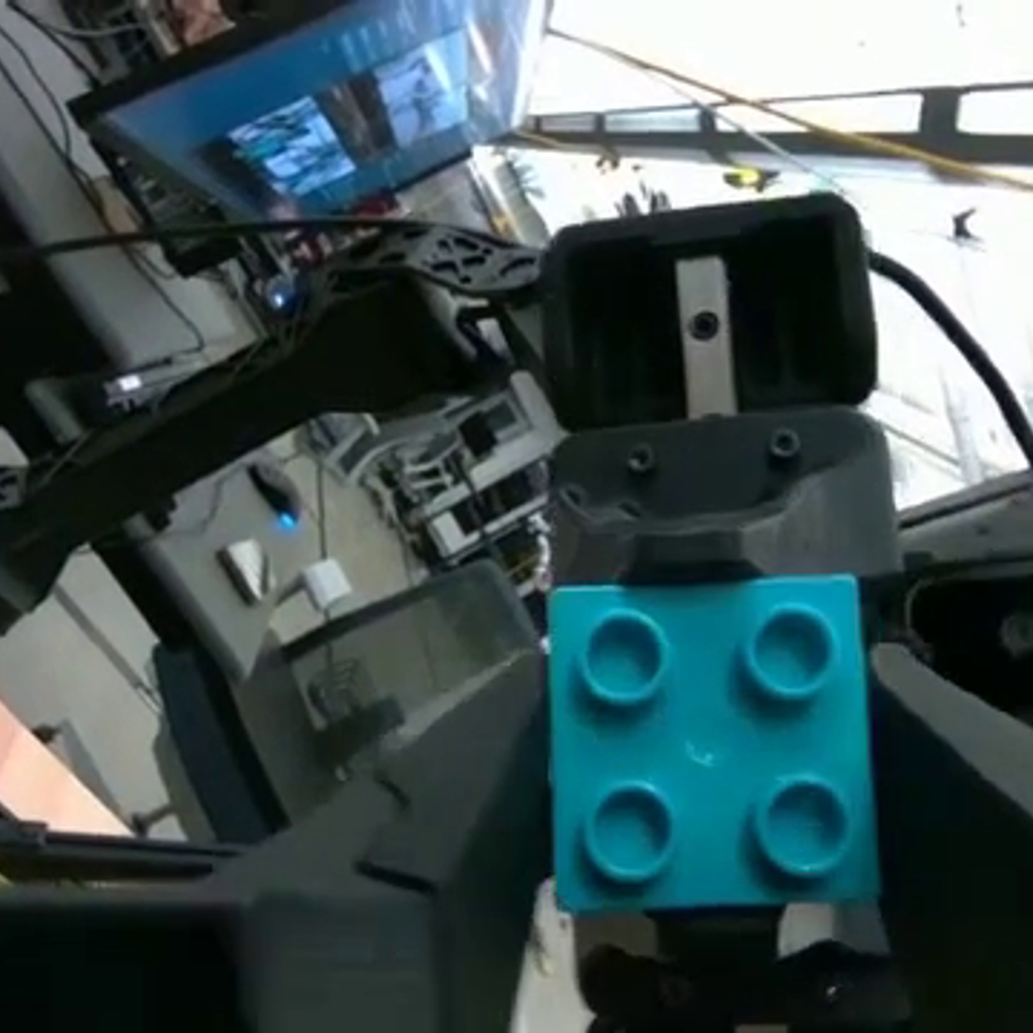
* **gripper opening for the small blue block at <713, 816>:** 31 millimeters
